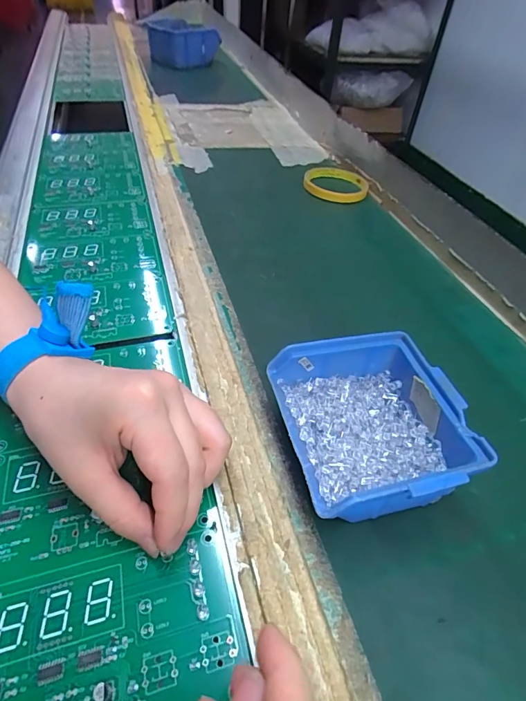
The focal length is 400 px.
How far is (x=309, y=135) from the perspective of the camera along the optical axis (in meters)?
0.724

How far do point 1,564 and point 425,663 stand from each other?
0.211 m

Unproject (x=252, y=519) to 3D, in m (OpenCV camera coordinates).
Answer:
(-0.005, 0.093, 0.220)

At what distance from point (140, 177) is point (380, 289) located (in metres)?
0.359

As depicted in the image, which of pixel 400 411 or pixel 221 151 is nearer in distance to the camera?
pixel 400 411

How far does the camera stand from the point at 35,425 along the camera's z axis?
0.676 ft

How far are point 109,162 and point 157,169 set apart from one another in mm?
84

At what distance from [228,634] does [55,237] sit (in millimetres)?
397

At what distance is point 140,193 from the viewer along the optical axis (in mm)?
511

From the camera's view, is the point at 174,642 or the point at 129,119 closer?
the point at 174,642

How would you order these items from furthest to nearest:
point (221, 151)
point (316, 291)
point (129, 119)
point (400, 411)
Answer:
1. point (129, 119)
2. point (221, 151)
3. point (316, 291)
4. point (400, 411)

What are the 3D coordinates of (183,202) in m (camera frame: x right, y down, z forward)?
(-0.095, -0.176, 0.477)

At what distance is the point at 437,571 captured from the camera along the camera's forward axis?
8.23 inches

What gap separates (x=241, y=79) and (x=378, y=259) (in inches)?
34.30

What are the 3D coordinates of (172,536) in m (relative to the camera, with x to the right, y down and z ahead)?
(-0.044, 0.090, 0.194)

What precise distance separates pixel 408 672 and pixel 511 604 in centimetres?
6.5

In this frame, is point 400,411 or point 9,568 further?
point 400,411

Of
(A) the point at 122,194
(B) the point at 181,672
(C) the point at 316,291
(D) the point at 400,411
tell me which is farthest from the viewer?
(A) the point at 122,194

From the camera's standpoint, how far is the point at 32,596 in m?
0.197

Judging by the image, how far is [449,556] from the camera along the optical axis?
21.4cm

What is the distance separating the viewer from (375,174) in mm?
537

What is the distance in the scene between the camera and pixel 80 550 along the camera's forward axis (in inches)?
8.38

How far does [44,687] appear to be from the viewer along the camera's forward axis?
174 mm
